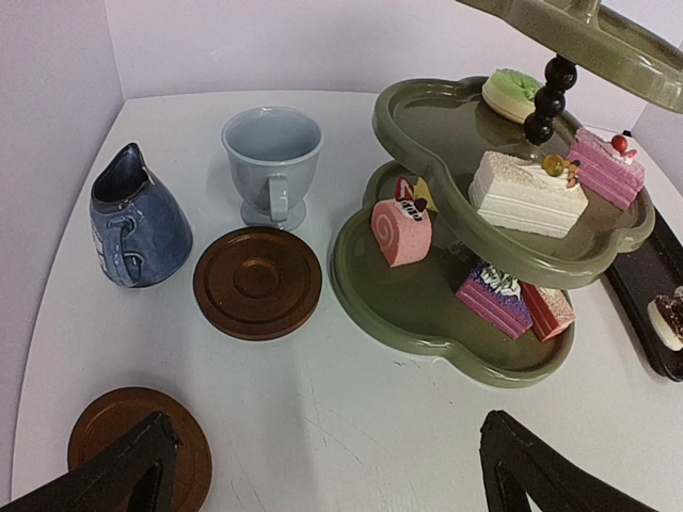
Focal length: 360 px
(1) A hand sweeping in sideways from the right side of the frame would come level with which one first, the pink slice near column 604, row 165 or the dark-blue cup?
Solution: The pink slice
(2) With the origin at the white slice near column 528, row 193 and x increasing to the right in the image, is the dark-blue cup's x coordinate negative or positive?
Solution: Negative
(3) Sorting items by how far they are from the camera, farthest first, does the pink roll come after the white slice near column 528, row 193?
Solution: No
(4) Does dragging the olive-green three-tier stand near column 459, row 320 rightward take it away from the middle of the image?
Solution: Yes
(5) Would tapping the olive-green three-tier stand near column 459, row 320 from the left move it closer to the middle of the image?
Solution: No
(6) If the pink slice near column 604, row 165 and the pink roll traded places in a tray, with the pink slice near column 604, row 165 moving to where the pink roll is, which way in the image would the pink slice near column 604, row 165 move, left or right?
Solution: Left
